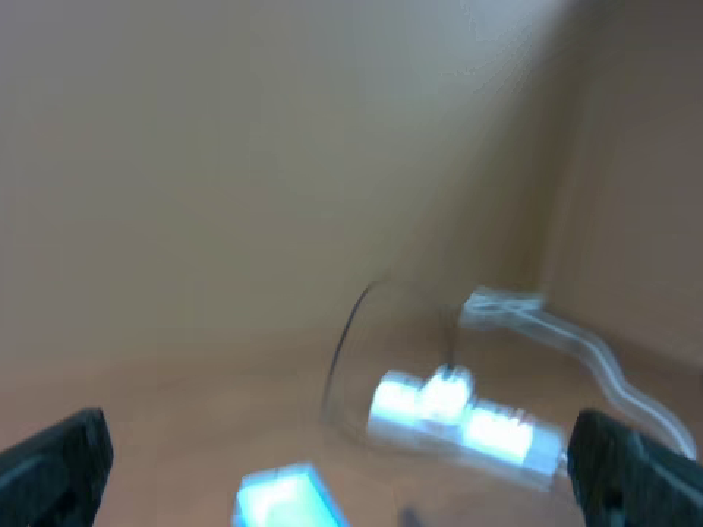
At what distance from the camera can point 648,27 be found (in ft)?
2.94

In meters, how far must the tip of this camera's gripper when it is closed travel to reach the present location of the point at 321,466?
0.39

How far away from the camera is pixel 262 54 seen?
61.1 centimetres

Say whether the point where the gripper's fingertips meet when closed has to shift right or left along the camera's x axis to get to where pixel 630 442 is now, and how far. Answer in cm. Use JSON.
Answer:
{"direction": "right", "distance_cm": 4.8}

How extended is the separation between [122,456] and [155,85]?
0.41 meters

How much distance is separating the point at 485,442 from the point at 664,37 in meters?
0.83

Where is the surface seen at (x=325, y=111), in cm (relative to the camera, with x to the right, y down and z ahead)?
(-3.7, -21.9, 68.6)

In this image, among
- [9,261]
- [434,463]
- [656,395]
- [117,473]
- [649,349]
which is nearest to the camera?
[117,473]

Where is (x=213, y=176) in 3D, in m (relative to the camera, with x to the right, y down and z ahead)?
(-0.183, -0.115, 0.624)

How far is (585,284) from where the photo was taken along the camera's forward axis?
99.9 cm

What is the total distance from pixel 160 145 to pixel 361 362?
39.2cm

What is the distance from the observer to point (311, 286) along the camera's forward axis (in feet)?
2.51

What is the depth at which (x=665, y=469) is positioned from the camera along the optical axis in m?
0.07

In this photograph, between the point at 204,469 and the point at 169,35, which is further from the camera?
the point at 169,35

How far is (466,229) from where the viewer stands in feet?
3.04

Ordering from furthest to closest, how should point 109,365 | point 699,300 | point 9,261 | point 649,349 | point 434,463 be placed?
point 649,349, point 699,300, point 109,365, point 9,261, point 434,463

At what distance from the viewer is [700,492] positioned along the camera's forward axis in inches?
2.51

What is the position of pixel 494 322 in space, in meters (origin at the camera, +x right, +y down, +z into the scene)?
(0.282, 0.118, 0.942)

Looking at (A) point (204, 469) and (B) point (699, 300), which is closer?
(A) point (204, 469)

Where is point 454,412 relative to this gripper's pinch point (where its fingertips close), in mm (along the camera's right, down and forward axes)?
(111, 123, 407)

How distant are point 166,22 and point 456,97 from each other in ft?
1.57

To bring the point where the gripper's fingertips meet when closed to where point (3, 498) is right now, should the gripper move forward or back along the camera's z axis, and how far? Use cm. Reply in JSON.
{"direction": "back", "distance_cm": 3.1}

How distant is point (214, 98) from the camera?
1.950ft

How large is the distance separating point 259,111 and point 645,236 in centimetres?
74.6

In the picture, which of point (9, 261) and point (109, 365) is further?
point (109, 365)

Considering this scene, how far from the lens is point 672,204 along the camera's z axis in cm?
86.3

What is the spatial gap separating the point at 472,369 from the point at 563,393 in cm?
12.9
